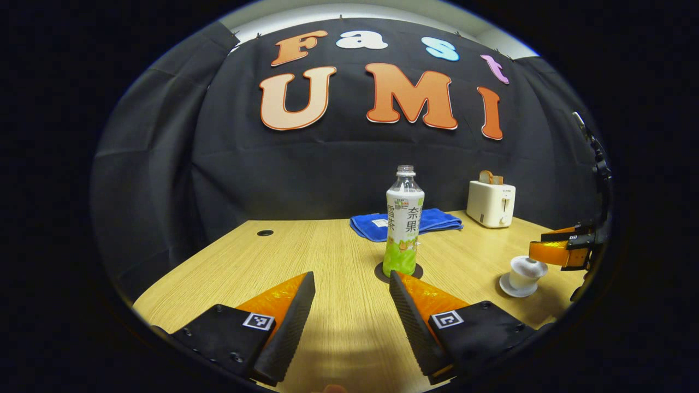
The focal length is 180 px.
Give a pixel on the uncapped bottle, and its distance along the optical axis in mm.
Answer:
[404, 222], 254 mm

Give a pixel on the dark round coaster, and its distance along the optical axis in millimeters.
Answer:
(379, 273), 307 millimeters

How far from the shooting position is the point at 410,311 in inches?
3.24

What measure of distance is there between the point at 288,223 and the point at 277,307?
1.790ft

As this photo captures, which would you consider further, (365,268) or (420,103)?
(420,103)

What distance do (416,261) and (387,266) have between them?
92mm

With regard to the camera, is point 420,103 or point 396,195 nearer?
point 396,195

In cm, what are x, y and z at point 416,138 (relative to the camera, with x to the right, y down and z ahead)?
(23.8, -25.1, 56.2)

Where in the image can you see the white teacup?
(525, 271)

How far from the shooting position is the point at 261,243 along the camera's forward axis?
433 mm

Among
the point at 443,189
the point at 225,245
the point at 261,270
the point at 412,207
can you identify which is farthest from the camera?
the point at 443,189

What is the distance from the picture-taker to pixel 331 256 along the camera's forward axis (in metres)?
0.380

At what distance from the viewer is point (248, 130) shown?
0.516m

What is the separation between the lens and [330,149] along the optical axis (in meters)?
0.558

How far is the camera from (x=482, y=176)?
544mm

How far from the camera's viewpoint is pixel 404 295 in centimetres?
10.0

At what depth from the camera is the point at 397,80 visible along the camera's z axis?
500mm

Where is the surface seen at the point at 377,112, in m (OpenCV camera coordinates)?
(0.095, -0.347, 0.529)

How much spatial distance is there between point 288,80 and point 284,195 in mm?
508

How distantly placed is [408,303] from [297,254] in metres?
0.344
